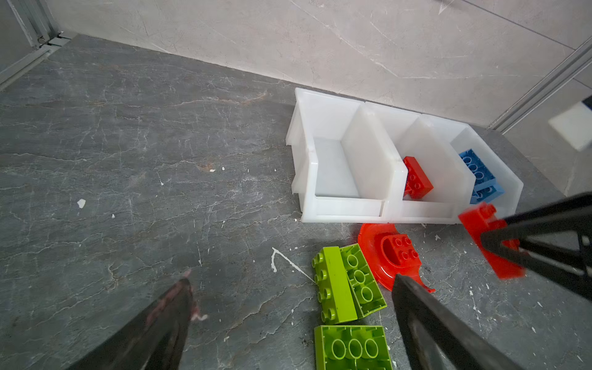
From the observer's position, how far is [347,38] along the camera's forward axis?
18.24 inches

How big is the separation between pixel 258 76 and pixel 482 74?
604 mm

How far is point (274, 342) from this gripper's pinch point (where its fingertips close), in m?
0.130

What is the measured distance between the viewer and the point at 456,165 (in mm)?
303

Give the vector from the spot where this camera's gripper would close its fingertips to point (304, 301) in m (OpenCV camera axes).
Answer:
(0.010, 0.070, 0.119)

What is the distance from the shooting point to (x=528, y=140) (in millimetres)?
639

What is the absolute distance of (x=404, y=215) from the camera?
276mm

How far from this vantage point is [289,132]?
33.8 centimetres

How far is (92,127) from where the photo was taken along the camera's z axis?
0.266 meters

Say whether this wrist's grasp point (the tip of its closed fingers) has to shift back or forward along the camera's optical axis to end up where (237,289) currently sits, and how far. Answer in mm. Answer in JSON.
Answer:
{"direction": "forward", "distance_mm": 109}

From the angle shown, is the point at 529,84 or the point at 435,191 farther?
the point at 529,84

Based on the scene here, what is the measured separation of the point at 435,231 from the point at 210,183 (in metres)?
0.340

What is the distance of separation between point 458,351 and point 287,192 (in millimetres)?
238

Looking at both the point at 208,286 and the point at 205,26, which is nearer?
the point at 208,286

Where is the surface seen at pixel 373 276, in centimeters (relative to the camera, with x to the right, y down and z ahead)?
(9.0, 10.8, 23.9)

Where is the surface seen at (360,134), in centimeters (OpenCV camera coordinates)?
(10.3, -6.2, 32.8)

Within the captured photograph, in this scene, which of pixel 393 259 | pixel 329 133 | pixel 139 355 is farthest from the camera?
pixel 329 133

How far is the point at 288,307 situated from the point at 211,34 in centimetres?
48.4

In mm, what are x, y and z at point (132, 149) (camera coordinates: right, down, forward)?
(-209, -32, 264)

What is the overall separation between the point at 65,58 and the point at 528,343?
2.456 feet

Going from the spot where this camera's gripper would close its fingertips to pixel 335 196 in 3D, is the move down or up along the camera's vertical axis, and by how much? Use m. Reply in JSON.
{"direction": "up", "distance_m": 0.022}

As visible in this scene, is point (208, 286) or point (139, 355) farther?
point (208, 286)

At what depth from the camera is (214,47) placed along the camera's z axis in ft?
1.460

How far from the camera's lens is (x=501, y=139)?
62.5 cm

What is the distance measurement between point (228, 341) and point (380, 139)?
0.900 feet

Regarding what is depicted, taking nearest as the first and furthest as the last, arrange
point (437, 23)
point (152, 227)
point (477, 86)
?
1. point (152, 227)
2. point (437, 23)
3. point (477, 86)

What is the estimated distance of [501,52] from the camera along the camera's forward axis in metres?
0.526
